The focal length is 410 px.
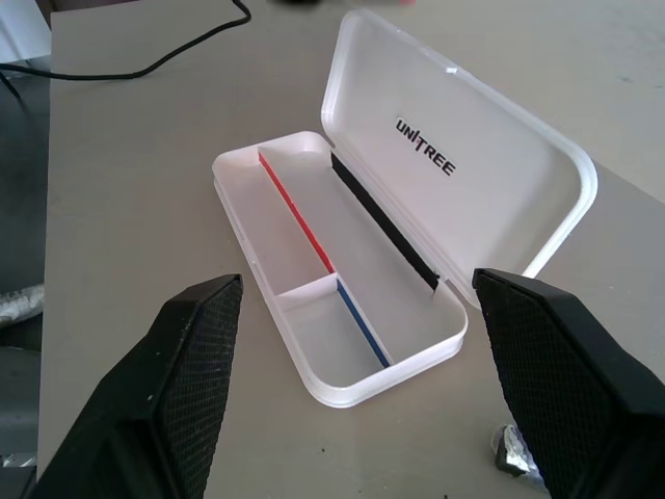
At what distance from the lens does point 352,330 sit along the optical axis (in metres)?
0.223

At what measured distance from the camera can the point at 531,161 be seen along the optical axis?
171 mm

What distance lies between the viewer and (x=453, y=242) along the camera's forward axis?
0.224 metres

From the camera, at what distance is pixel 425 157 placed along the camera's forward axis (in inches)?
9.06

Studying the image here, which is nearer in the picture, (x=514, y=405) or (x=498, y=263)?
(x=514, y=405)

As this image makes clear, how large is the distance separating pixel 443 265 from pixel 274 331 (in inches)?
3.96

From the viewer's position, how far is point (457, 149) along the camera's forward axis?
207mm

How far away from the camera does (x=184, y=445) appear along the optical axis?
0.065m

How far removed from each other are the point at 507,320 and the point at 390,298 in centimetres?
14.6

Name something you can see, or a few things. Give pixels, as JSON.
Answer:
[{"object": "black cable", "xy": [157, 62]}]

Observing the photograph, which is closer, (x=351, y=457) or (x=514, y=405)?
(x=514, y=405)

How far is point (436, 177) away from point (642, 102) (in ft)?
0.925

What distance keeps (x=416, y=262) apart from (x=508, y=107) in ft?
0.325

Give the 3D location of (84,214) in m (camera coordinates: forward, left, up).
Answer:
(0.292, 0.175, 0.025)

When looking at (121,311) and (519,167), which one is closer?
(519,167)

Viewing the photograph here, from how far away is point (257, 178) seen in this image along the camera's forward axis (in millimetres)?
312

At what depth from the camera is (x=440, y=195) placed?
226mm

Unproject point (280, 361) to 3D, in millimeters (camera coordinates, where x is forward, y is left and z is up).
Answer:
(213, 25, -58)
